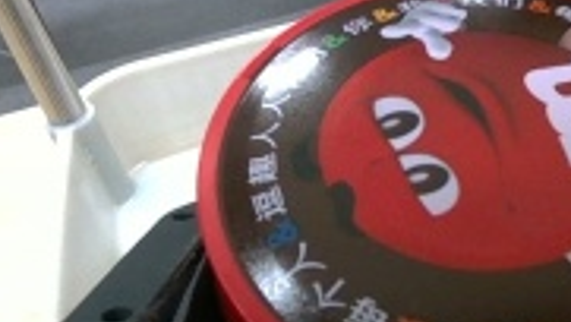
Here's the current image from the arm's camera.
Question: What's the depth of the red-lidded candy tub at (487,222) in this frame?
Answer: 6.8 centimeters

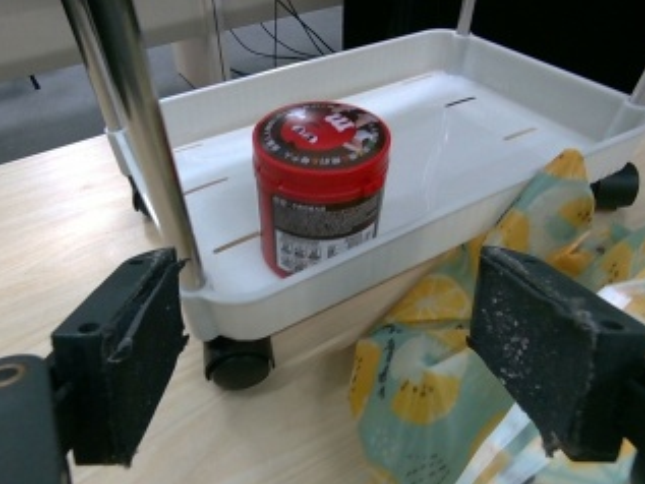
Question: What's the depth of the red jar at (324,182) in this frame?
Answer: 18.6 centimeters

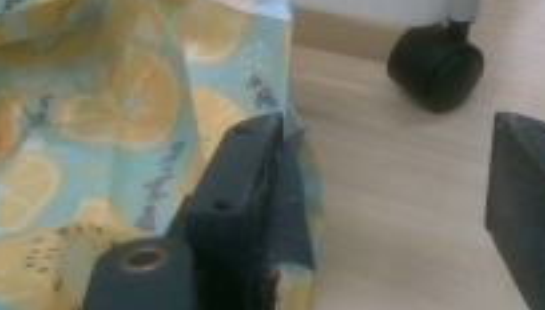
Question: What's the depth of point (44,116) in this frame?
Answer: 20.3 centimeters

